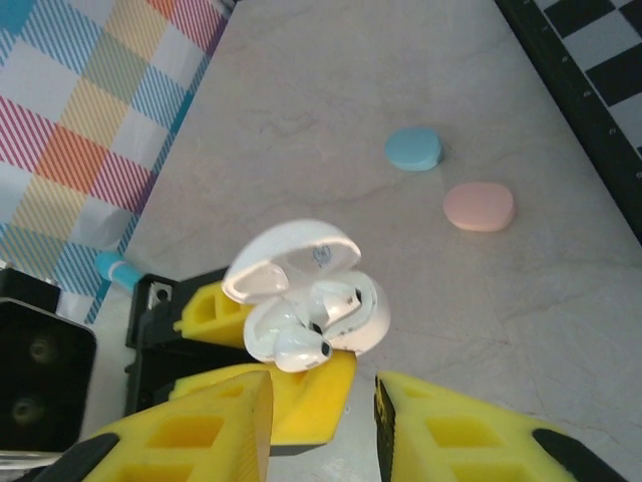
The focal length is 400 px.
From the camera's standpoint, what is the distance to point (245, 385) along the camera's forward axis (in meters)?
0.081

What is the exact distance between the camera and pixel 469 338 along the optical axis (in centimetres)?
33.8

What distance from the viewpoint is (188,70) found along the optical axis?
77.3 centimetres

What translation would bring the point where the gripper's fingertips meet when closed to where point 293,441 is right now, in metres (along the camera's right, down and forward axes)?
(-0.009, 0.028, 0.033)

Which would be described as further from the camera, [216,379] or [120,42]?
[120,42]

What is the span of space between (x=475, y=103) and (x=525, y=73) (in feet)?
0.166

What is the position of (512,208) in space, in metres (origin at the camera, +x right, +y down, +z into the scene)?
(0.164, -0.029, 0.329)

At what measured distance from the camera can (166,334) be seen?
15.3cm

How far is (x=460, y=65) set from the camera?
426 millimetres

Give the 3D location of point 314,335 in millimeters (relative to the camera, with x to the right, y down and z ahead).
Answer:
(-1, 27, 115)

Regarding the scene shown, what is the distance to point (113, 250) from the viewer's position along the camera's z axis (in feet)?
2.436

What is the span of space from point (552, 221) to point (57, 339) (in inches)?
13.85

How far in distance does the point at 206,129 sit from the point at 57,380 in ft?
1.989

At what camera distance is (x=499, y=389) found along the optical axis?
1.033 feet

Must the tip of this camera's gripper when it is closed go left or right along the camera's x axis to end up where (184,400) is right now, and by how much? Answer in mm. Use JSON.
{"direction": "left", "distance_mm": 27}

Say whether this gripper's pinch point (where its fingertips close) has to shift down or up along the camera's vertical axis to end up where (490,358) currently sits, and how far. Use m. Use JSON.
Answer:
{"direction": "down", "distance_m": 0.062}

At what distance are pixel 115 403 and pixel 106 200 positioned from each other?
0.648 m

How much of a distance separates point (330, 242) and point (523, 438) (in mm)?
73

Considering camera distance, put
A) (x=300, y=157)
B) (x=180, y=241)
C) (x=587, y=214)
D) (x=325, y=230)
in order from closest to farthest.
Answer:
(x=325, y=230) → (x=587, y=214) → (x=300, y=157) → (x=180, y=241)

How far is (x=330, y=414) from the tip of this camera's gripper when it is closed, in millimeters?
45

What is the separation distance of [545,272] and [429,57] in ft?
0.912

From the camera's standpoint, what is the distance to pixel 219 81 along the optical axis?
69.8 cm

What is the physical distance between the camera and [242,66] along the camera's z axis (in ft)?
2.199

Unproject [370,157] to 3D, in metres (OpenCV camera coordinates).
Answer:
(0.063, -0.099, 0.457)

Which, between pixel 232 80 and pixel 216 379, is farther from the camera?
pixel 232 80

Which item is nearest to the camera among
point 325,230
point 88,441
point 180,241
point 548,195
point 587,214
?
point 88,441

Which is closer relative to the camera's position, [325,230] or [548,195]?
[325,230]
